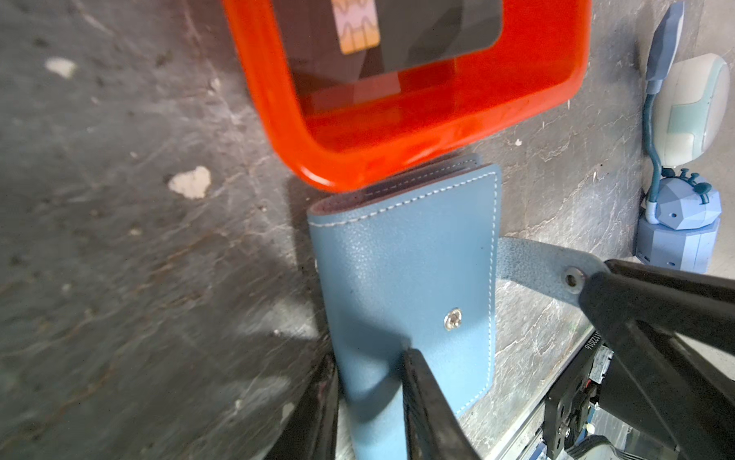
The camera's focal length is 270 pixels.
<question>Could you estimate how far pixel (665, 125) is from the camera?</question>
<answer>Around 25.0 centimeters.</answer>
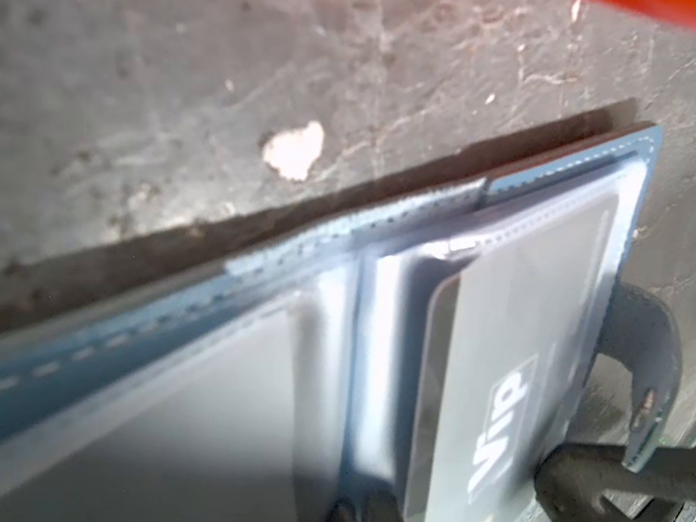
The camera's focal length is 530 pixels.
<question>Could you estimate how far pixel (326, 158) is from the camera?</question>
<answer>Around 6.7 centimeters.</answer>
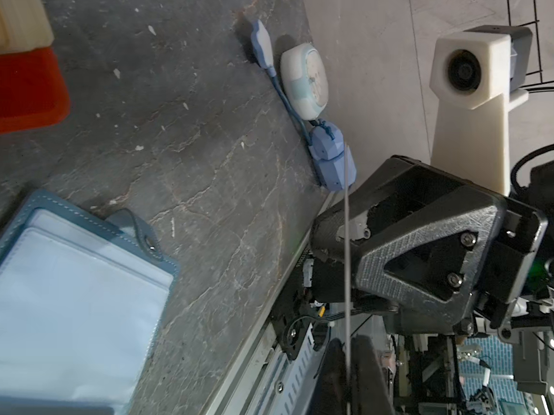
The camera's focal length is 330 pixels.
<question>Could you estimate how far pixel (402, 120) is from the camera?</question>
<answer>Around 60.7 centimeters.</answer>
